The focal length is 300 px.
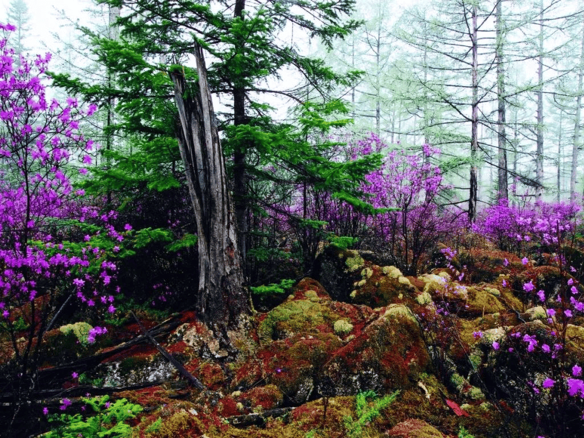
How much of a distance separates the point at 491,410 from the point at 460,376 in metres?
0.43

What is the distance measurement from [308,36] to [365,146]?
10.2 ft

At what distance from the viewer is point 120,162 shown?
3.99 meters

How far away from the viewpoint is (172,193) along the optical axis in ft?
17.4

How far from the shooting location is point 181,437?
6.39ft

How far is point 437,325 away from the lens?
3.42m

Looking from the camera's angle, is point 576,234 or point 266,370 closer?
point 266,370

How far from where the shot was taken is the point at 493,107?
43.9 meters

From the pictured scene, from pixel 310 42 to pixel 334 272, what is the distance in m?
3.94

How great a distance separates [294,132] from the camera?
4.75 meters

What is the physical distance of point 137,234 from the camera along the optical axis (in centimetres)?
390

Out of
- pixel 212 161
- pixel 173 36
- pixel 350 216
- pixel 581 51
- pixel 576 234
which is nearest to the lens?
pixel 212 161

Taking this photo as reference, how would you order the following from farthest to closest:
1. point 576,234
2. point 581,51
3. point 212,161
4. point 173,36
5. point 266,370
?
point 581,51 → point 576,234 → point 173,36 → point 212,161 → point 266,370

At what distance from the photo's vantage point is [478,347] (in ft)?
10.5

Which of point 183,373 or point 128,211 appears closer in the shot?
point 183,373

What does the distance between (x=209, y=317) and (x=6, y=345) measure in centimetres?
303

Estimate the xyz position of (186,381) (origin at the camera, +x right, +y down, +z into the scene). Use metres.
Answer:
(-1.06, 1.64, 3.07)

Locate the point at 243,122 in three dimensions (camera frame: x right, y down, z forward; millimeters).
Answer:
(-768, -1511, 4783)

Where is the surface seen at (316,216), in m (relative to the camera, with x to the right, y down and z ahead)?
(0.52, -0.06, 6.43)

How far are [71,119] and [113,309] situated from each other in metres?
2.13

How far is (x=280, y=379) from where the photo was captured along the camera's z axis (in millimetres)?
2880

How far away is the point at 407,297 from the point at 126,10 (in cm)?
666

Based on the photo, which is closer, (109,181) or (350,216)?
(109,181)
